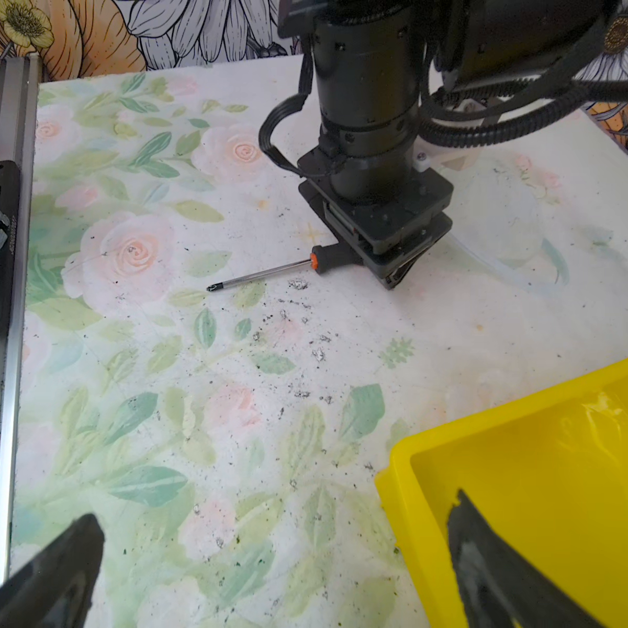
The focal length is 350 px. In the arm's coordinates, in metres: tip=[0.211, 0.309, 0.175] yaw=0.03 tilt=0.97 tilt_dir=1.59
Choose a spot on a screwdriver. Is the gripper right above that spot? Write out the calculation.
Screwdriver: at (333, 256)
Going straight down, the gripper lands at: (266, 534)
Error right in the image ≈ 0.058 m
Error up in the image ≈ 0.208 m
Image right, in the arm's axes = (cos(yaw), sin(yaw)) = (cos(0.03), sin(0.03)) = (1.000, 0.030)
Image up, in the arm's axes = (-sin(yaw), cos(yaw)) = (-0.030, 1.000)
Move = error right · image right + error up · image up = 0.058 · (1.000, 0.030) + 0.208 · (-0.030, 1.000) = (0.052, 0.210) m
Goal = tip + move = (0.211, 0.309) + (0.052, 0.210) = (0.263, 0.519) m
Distance to move = √(0.052² + 0.210²) = 0.216 m
Lined up (within 0.02 m)? 0.216 ≥ 0.02, so no
